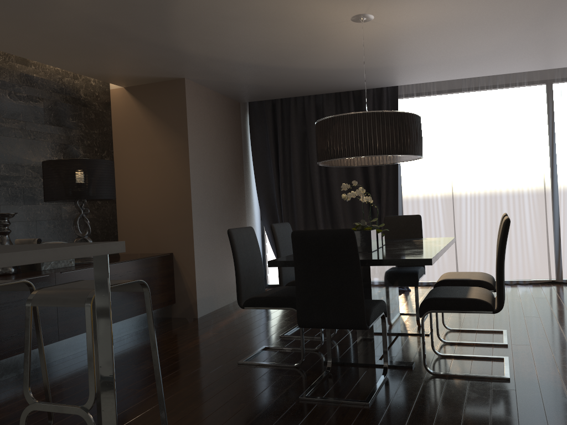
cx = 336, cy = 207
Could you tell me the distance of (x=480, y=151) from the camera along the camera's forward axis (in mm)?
6128

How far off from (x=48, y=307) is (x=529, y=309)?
4.17m

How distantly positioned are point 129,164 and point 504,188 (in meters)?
4.40

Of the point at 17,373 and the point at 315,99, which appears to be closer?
the point at 17,373

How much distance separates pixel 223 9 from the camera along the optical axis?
3.39 metres

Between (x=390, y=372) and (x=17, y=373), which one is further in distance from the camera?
(x=17, y=373)

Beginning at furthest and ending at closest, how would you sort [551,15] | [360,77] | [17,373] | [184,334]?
[360,77] → [184,334] → [551,15] → [17,373]

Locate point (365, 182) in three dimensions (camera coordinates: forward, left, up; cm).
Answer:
(634, -37, 33)

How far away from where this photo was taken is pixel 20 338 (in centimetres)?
348

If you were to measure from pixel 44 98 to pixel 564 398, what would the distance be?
487 cm

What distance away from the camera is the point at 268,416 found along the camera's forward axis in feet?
8.39

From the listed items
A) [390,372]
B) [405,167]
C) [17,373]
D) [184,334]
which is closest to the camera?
[390,372]

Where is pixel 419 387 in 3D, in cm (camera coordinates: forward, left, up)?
(286, -49, -105)

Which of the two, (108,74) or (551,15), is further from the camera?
(108,74)

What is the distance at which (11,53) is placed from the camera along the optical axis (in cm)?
407

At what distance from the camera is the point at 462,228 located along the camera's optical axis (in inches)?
244

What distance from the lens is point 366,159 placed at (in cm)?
360

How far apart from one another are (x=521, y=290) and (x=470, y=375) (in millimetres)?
3005

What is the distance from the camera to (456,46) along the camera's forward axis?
177 inches

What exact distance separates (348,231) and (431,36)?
238 cm

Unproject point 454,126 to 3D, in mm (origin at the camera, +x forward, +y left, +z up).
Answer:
(6163, -1485, 1028)

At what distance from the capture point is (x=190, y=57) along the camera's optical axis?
4.41 m

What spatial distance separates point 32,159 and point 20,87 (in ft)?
2.12
